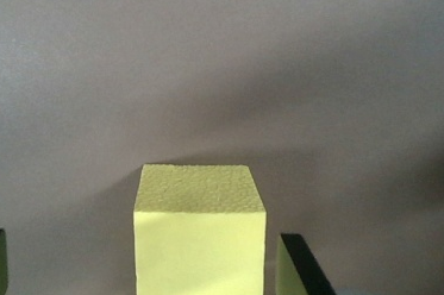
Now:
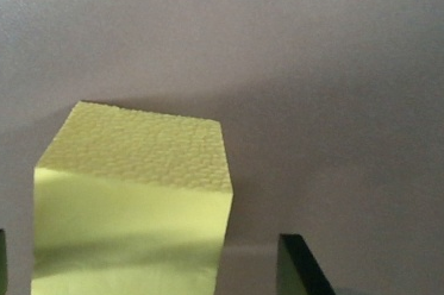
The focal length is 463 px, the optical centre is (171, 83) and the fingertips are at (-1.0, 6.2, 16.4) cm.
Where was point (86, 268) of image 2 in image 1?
[172, 279]
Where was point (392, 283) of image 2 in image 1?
[395, 286]
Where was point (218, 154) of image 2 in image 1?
[251, 188]
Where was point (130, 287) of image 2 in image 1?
[203, 289]
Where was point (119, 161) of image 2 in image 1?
[186, 201]
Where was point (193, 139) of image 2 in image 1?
[231, 180]
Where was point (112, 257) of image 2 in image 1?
[189, 268]
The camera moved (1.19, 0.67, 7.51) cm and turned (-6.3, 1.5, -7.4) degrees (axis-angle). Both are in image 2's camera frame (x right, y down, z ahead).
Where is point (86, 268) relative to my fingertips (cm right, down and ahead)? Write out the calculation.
Same point in image 1: (172, 279)
Lens distortion: small
Without the rotation = (172, 279) rotated by (6.3, -1.5, 7.4) degrees = (139, 220)
Disparity in x = 139 − 86 = 53 px
Pixels from centre = 139 − 171 = -32 px
Depth = (focal length × move right − pixels from centre × move ahead) ÷ disparity = (463 × 1.19 − (-32) × 7.51) ÷ 53 = (550.97 − (-240.32)) ÷ 53 = 791.29 ÷ 53 = 14.9 cm
Right of the camera = (x − centre x) × depth ÷ focal length = (86 − 171) × 14.9 ÷ 463 = -2.7 cm
Down from the camera = (y − centre y) × depth ÷ focal length = (268 − 83) × 14.9 ÷ 463 = 6.0 cm
Offset = (right, down, depth) − fingertips = (-2.7, 6.0, 14.9) − (-1.0, 6.2, 16.4) = (-1.7, -0.2, -1.5) cm
Between the fingers? yes
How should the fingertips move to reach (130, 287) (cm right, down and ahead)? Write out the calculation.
Same point in image 1: (203, 289)
Lens distortion: small
Without the rotation = (203, 289) rotated by (6.3, -1.5, 7.4) degrees = (167, 232)
Disparity in y = 232 − 287 = -55 px
Pixels from centre = 232 − 83 = 149 px
Depth = (focal length × move down − pixels from centre × move ahead) ÷ disparity = (463 × 0.67 − 149 × 7.51) ÷ (-55) = (310.21 − 1118.99) ÷ (-55) = -808.78 ÷ (-55) = 14.7 cm
Right of the camera = (x − centre x) × depth ÷ focal length = (130 − 171) × 14.7 ÷ 463 = -1.3 cm
Down from the camera = (y − centre y) × depth ÷ focal length = (287 − 83) × 14.7 ÷ 463 = 6.5 cm
Offset = (right, down, depth) − fingertips = (-1.3, 6.5, 14.7) − (-1.0, 6.2, 16.4) = (-0.3, 0.3, -1.7) cm
Between the fingers? yes
